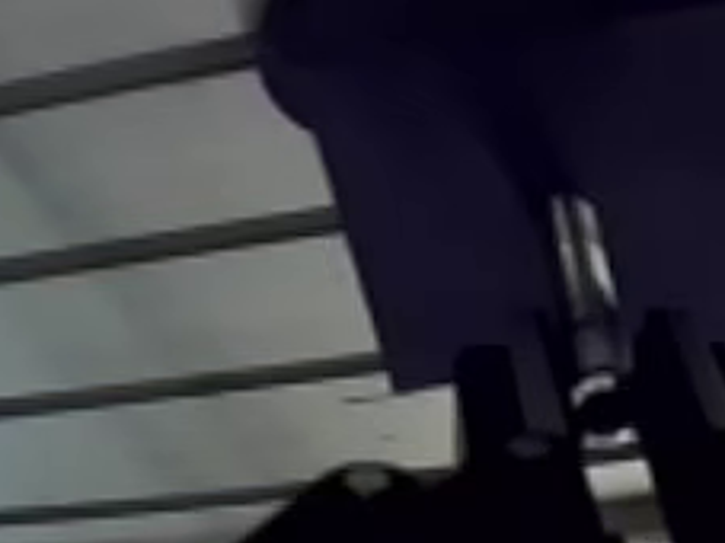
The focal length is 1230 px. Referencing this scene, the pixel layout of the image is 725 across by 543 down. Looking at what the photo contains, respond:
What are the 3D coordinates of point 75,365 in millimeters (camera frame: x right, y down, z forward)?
(-79, 26, 333)

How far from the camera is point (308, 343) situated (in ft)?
1.060

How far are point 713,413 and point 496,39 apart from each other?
0.221ft

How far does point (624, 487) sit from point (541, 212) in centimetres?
18.5

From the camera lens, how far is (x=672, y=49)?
18.1cm

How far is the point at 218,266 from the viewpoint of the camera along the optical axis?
1.010 feet

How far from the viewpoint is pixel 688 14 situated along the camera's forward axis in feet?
0.582

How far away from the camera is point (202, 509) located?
0.376 m

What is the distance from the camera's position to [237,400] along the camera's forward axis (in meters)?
0.341

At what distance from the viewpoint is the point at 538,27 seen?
181 mm

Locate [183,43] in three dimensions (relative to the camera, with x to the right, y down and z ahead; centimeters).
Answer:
(-3.9, -5.0, 26.3)

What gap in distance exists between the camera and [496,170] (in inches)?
7.72

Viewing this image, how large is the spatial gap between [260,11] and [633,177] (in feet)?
0.322

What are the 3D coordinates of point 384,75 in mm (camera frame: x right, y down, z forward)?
(3, -30, 186)

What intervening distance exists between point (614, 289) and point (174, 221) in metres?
0.126

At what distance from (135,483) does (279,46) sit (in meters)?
0.169

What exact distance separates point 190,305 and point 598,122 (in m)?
0.154

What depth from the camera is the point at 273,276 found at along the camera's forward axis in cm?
31.0
